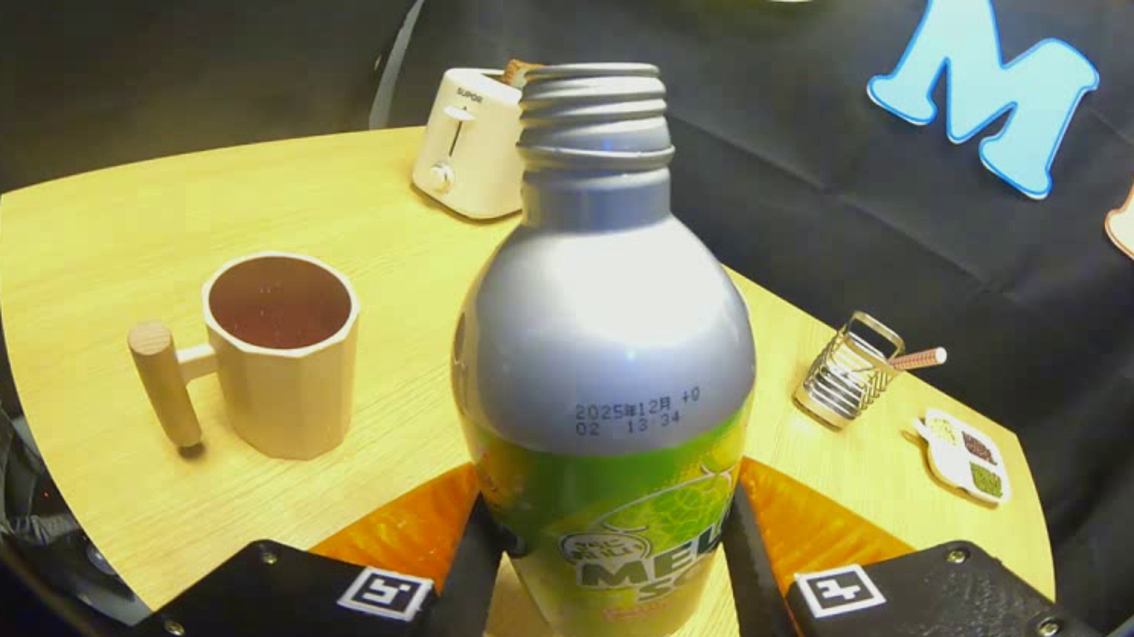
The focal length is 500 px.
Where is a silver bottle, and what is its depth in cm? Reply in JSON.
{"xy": [601, 366], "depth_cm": 7.9}
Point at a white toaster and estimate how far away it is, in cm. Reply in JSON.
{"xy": [471, 140], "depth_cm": 56.1}
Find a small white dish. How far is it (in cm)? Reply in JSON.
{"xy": [962, 454], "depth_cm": 43.3}
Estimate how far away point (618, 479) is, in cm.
8.3
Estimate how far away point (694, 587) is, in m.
0.12
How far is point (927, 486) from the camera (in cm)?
39.0
